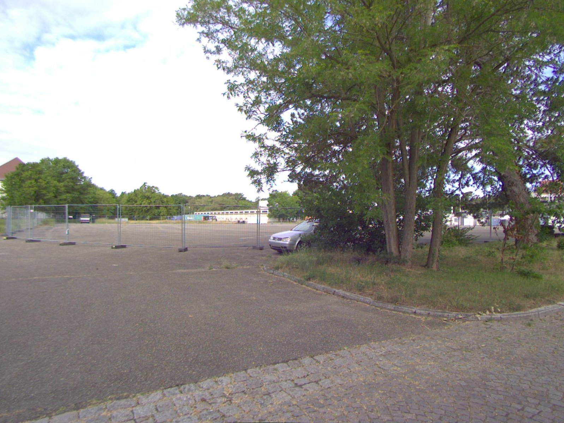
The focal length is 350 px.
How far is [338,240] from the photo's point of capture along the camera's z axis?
41.8 ft

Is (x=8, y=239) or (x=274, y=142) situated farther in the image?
(x=8, y=239)

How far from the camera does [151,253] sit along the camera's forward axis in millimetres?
12843

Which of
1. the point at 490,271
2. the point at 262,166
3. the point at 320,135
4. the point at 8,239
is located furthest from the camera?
the point at 8,239

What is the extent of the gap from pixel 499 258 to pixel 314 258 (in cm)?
643

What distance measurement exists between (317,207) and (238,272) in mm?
3533

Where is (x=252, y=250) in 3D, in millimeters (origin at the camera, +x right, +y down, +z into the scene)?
(-1224, 1564, 14357)

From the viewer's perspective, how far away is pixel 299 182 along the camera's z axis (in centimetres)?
1789

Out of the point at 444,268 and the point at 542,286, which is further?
the point at 444,268

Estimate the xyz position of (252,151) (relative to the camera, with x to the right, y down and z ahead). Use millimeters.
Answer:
(-975, -1910, 11377)

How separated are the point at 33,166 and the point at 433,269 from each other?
77.1 meters

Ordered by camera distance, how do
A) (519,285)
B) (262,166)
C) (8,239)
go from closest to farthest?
(519,285) → (262,166) → (8,239)

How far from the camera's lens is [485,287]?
697 cm

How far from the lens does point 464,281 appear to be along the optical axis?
7.40 m

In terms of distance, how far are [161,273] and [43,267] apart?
3393 mm

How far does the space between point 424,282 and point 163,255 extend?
349 inches

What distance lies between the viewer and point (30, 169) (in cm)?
6441

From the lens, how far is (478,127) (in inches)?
194

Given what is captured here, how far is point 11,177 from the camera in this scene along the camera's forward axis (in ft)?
207

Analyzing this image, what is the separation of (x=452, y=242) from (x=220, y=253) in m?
9.98

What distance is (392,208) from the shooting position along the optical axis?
9591 millimetres

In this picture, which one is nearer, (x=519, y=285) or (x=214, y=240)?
(x=519, y=285)

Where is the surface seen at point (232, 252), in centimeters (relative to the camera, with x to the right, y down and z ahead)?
(-195, 155, 1369)
